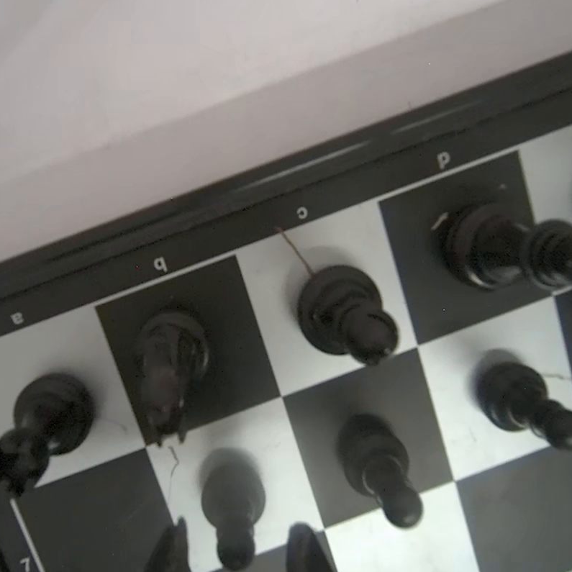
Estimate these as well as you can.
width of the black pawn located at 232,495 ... 1.6 cm
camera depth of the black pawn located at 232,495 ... 11.8 cm
